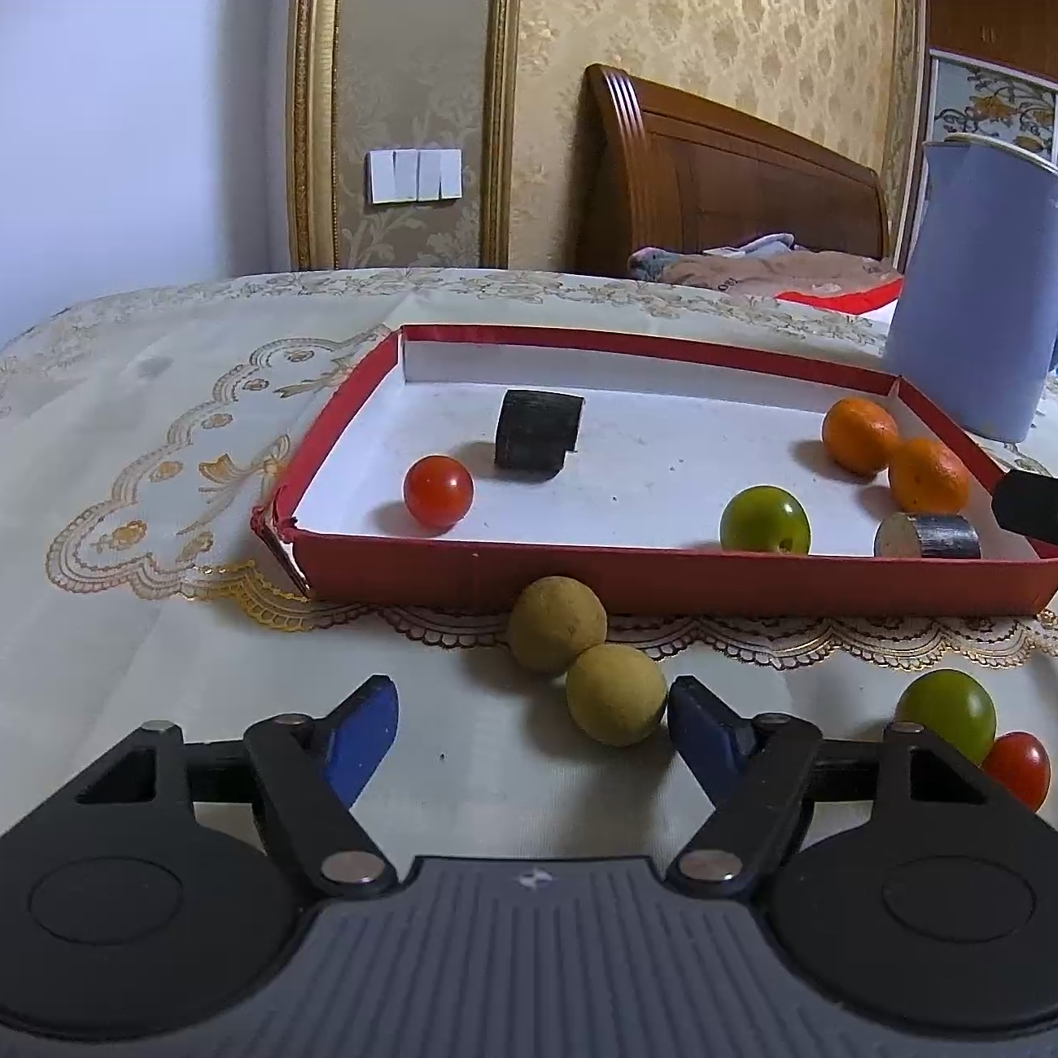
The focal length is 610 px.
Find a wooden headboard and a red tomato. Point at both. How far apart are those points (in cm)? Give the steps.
Wooden headboard: at (694, 174), depth ≈ 118.4 cm
Red tomato: at (437, 487), depth ≈ 21.7 cm
Offset across the image ≈ 91.7 cm
Depth offset = 118.4 − 21.7 = 96.7 cm
Total distance = √(offset across the image² + depth offset²) = √(91.7² + 96.7²) = 133.3 cm
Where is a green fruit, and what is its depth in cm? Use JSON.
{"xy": [762, 519], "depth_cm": 19.9}
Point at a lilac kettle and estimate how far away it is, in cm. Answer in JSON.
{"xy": [979, 332], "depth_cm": 34.4}
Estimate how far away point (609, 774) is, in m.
0.151
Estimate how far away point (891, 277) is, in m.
1.517
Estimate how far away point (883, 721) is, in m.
0.165
